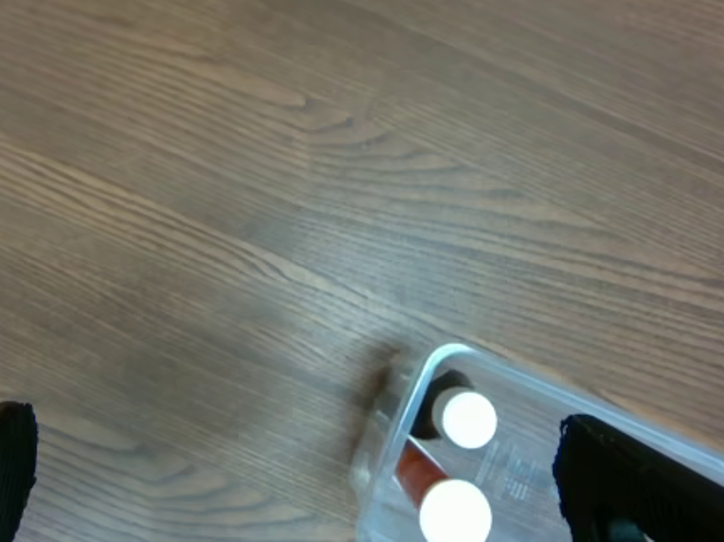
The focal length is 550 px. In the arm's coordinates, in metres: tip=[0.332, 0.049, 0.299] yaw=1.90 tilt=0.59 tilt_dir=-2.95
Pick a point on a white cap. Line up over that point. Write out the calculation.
White cap: at (454, 509)
Going straight down, the gripper lands at: (251, 341)
Error right in the image ≈ 0.095 m
Error up in the image ≈ -0.072 m
Image right, in the arm's axes = (cos(yaw), sin(yaw)) = (cos(1.90), sin(1.90)) = (-0.323, 0.946)
Image up, in the arm's axes = (-sin(yaw), cos(yaw)) = (-0.946, -0.323)
Move = error right * image right + error up * image up = 0.095 * (-0.323, 0.946) + (-0.072) * (-0.946, -0.323) = (0.037, 0.113) m
Target = tip + move = (0.332, 0.049) + (0.037, 0.113) = (0.369, 0.162) m
Length of the move = sqrt(0.037^2 + 0.113^2) = 0.119 m
Already lined up (within 0.02 m)? 0.119 >= 0.02, so no
